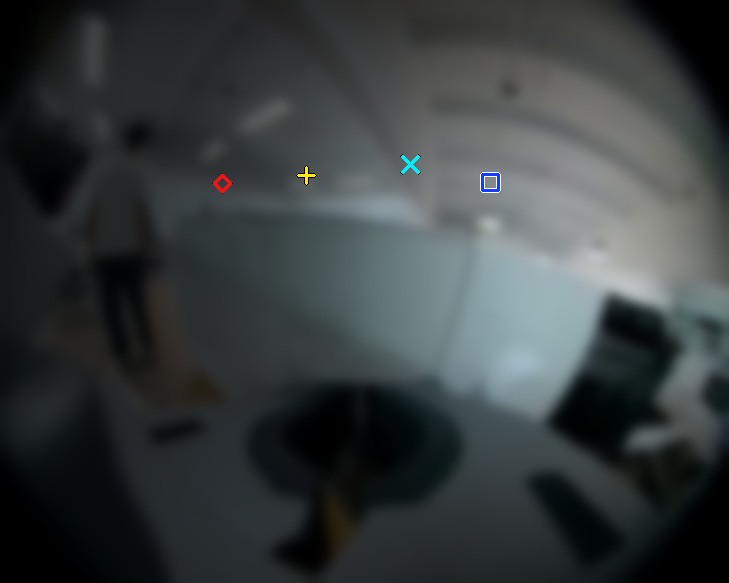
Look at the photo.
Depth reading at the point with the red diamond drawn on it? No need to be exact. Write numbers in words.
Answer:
thirteen feet
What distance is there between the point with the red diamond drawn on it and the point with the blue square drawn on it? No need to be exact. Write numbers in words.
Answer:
twenty-five feet
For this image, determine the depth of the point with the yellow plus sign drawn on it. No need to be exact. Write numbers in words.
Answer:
seventeen feet
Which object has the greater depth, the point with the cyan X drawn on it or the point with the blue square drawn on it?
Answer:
the point with the blue square drawn on it
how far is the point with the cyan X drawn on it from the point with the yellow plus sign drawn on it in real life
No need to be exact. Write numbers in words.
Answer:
fifteen feet
